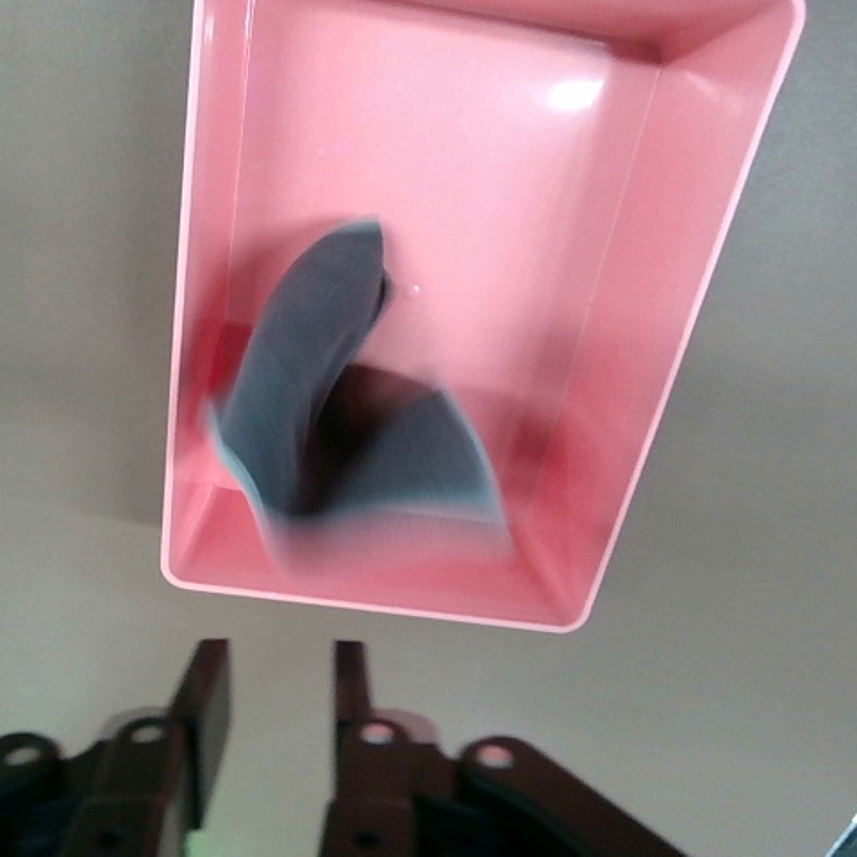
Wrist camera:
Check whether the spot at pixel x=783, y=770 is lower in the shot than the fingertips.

yes

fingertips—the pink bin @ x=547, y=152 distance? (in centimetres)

about 33.3 cm

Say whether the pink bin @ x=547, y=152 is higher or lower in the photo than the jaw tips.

higher

